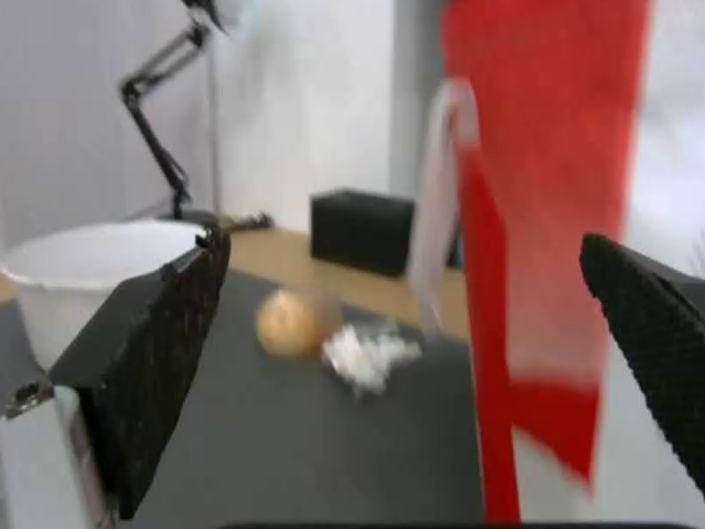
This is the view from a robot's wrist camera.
Could you estimate how far pixel (381, 75) is from the camera in m? Tell me briefly. Answer: 0.851 metres from the camera.
In three-dimensional space, how far apart are pixel (88, 465) and pixel (219, 50) in m? Tell me briefly. Answer: Straight line: 1.150 metres.
Depth to pixel (666, 405), please. Measure in m. Tell me briefly. Answer: 0.087 metres from the camera.
Any idea how far pixel (359, 493) is from pixel (381, 75) in m? Tell me briefly. Answer: About 0.651 metres apart.
